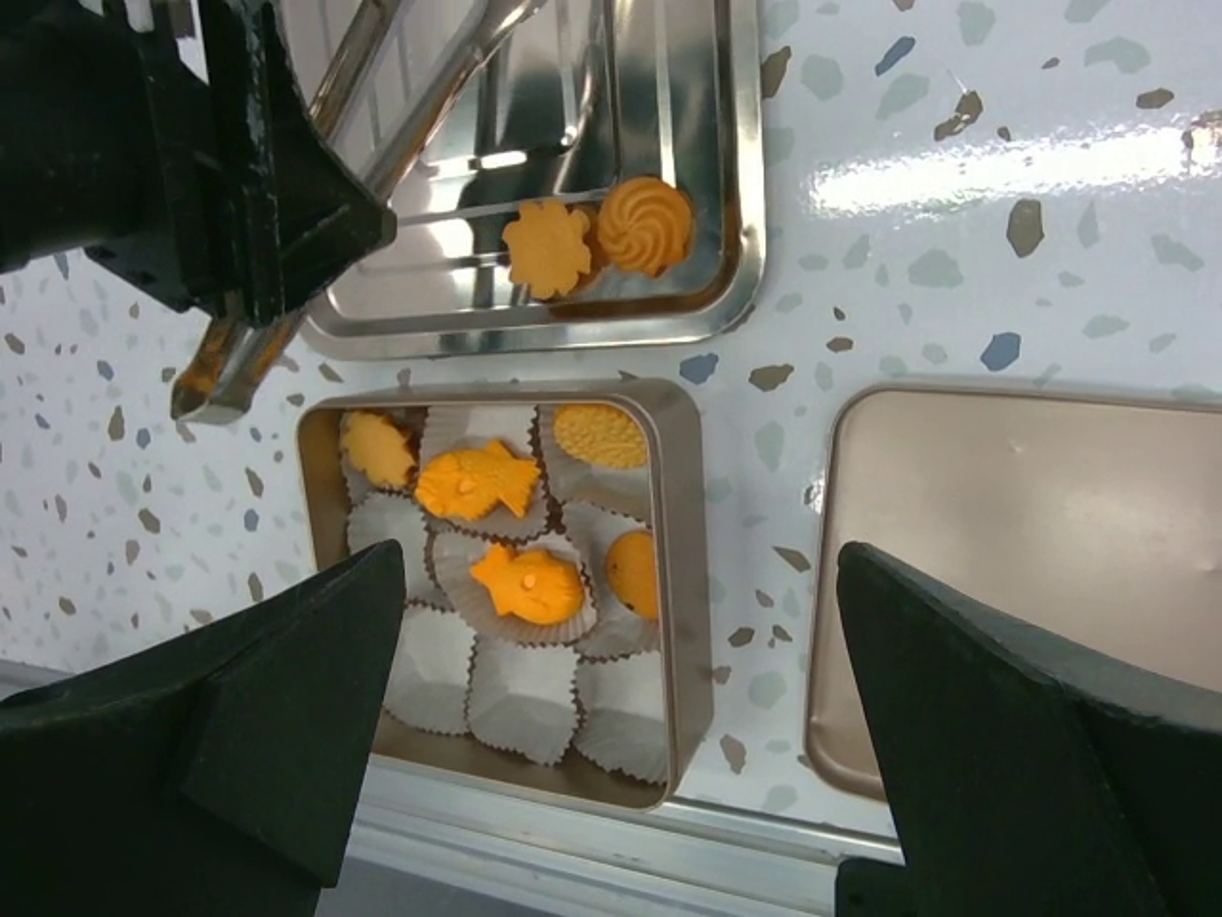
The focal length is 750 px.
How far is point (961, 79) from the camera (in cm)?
27.1
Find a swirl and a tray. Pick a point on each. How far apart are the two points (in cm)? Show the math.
Swirl: pixel (646, 218), depth ≈ 31.4 cm
Tray: pixel (608, 90), depth ≈ 32.1 cm
Difference in the image plane ≈ 6.0 cm
Depth difference = 32.1 − 31.4 = 0.7 cm
Distance = √(difference in the image plane² + depth difference²) = √(6.0² + 0.7²) = 6.0 cm
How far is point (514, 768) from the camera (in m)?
0.367
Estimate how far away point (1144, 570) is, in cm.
28.0
